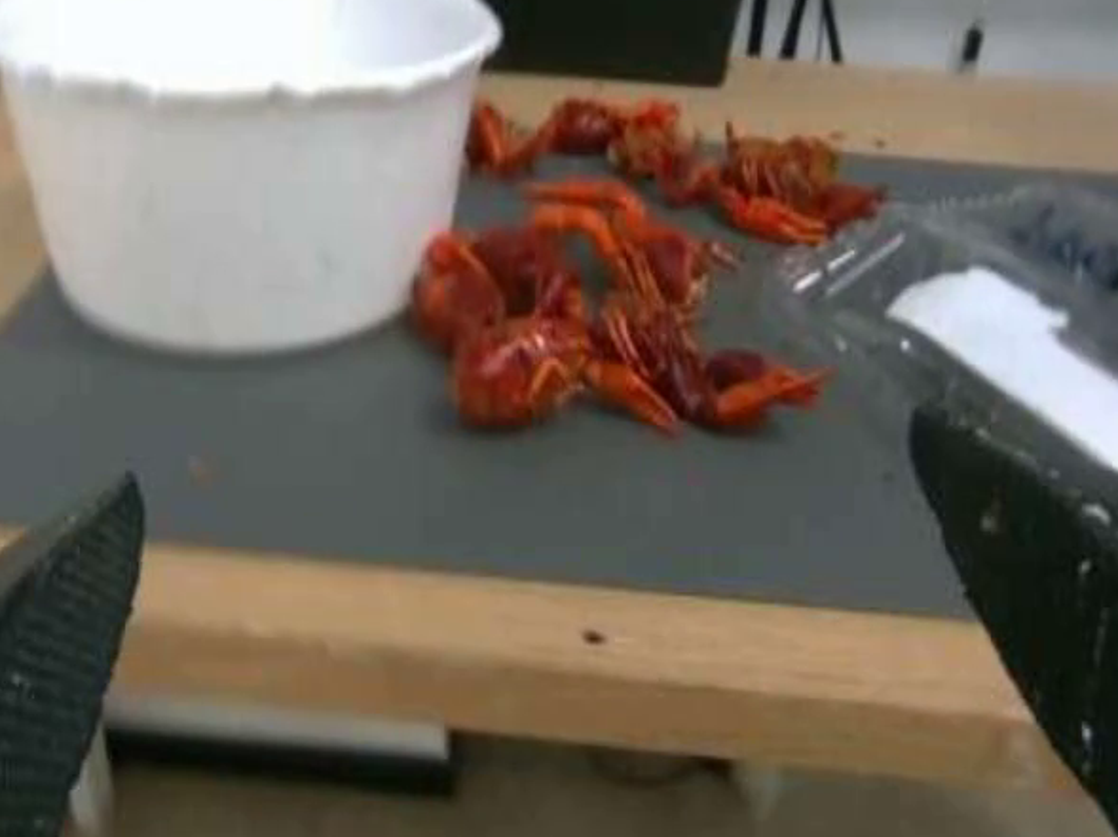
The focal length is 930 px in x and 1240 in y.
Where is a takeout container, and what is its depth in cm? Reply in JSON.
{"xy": [238, 120], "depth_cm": 33.7}
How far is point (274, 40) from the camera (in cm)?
53.2
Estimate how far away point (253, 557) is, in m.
0.300
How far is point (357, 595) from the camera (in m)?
0.287
